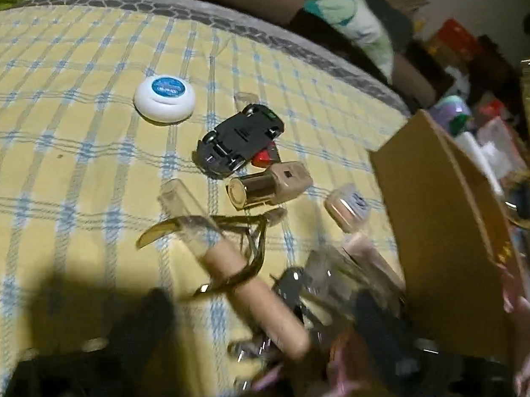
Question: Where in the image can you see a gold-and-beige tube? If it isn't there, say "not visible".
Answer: (270, 183)

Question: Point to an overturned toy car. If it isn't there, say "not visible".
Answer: (240, 140)

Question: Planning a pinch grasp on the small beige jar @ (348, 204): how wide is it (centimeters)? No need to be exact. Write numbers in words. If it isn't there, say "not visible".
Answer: four centimetres

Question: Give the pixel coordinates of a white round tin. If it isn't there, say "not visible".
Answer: (164, 99)

